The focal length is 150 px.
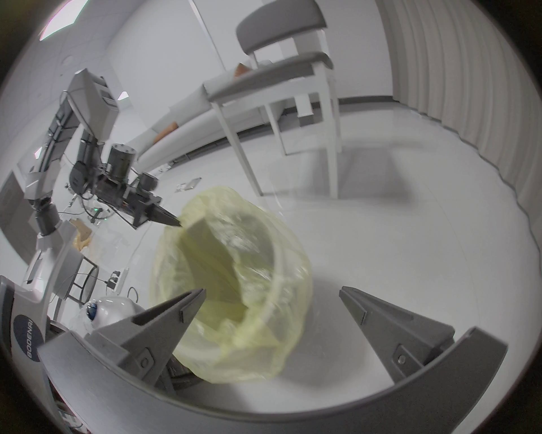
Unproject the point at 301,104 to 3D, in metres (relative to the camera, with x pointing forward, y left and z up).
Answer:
(1.047, -0.264, 0.959)

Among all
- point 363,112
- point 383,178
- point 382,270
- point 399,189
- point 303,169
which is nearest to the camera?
point 382,270

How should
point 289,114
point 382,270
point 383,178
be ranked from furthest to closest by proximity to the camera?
point 289,114 → point 383,178 → point 382,270

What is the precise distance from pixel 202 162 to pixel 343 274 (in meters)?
1.593

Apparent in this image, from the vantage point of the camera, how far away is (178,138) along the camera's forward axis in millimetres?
1399

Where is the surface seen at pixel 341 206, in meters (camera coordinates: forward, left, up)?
(0.478, -0.247, 0.039)

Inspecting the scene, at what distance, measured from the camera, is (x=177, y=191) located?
1.122 metres

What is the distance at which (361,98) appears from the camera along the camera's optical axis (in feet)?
4.487

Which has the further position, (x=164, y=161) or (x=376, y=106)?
(x=164, y=161)

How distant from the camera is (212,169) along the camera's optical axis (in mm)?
1145

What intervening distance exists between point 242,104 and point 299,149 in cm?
58.5

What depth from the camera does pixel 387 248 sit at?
32.9 centimetres

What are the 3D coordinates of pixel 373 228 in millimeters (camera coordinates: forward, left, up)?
(383, -307, -32)

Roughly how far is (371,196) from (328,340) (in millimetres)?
464

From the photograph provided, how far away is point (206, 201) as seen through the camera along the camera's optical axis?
230mm

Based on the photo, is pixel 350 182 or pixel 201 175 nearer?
pixel 350 182

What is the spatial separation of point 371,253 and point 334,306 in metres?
0.172

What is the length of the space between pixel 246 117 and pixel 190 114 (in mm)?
1070

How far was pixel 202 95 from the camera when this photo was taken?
141.9 centimetres

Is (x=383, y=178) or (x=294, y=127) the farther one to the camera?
(x=294, y=127)

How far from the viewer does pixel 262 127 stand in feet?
4.811

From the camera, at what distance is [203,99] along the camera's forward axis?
1.449 m

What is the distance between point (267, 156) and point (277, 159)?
11.7 centimetres
